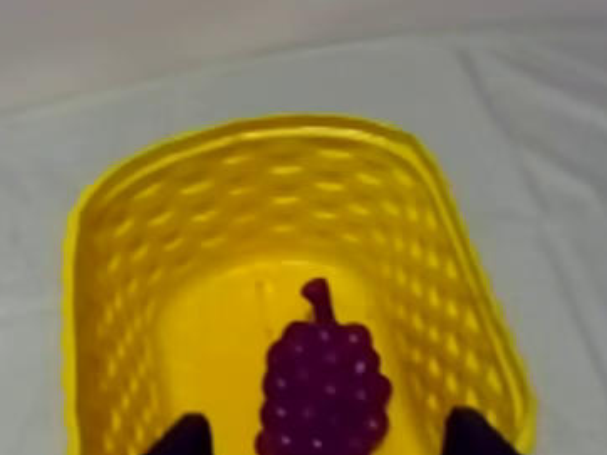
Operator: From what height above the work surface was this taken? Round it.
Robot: The camera is at 13 inches.
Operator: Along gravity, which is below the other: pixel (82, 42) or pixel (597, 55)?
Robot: It's pixel (597, 55).
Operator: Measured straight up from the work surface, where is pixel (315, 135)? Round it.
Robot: It's 4 inches up.
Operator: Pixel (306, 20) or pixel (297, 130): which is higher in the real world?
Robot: It's pixel (297, 130).
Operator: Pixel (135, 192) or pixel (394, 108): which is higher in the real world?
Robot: Pixel (135, 192) is higher.
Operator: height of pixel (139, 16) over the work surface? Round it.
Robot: It's 2 inches up.
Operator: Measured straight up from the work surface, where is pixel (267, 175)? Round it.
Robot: Its height is 3 inches.
